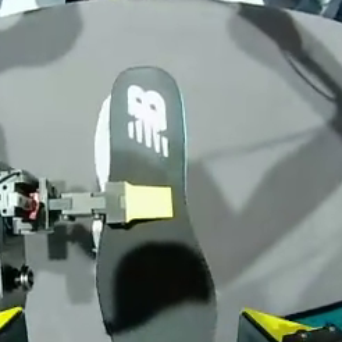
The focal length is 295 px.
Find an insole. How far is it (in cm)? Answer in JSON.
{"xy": [155, 253], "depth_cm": 21.1}
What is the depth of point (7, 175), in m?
0.16
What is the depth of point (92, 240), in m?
0.43
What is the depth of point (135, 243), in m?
0.21
